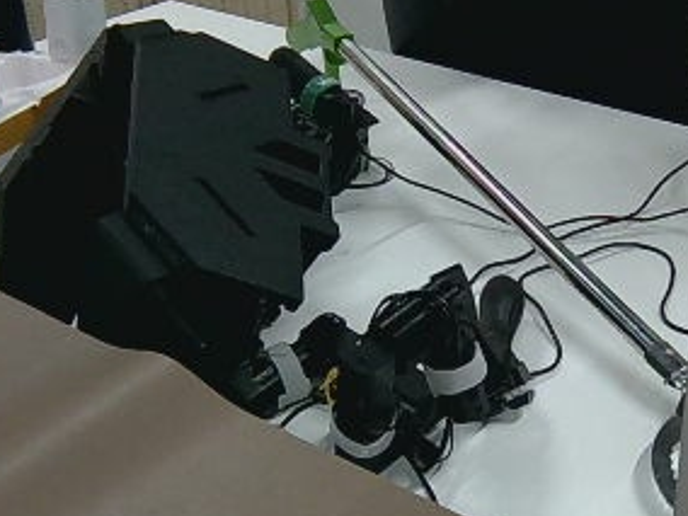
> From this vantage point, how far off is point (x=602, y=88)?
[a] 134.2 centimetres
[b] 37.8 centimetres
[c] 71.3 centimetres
[a] 134.2 centimetres
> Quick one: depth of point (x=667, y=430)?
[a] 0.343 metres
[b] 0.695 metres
[b] 0.695 metres
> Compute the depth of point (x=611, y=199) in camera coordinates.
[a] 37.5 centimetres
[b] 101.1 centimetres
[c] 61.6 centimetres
[b] 101.1 centimetres
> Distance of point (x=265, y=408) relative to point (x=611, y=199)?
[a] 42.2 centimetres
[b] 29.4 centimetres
[a] 42.2 centimetres
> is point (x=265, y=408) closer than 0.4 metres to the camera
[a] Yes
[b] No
[b] No
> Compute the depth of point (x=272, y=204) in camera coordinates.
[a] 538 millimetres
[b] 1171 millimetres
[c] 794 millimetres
[c] 794 millimetres
